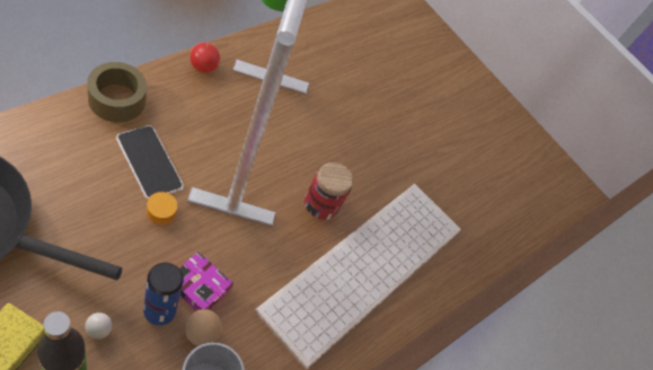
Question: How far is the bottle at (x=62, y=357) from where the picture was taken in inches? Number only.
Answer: 32.8

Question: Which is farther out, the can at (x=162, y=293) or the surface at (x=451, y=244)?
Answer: surface at (x=451, y=244)

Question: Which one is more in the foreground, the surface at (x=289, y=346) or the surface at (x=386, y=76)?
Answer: surface at (x=289, y=346)

